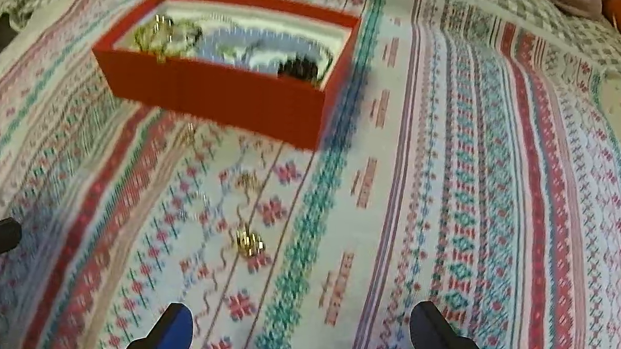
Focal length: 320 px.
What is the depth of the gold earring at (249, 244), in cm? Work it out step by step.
Real size: about 1.9 cm
Edge pixels: (239, 229), (258, 256)
Apparent size = sqrt((258 - 239)^2 + (256 - 229)^2) = 33 px
Distance from the camera = focal length * real size / apparent size = 320 * 1.9 / 33 = 18.4 cm
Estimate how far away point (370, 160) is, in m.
0.205
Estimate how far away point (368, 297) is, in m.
0.168
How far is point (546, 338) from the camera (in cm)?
15.3
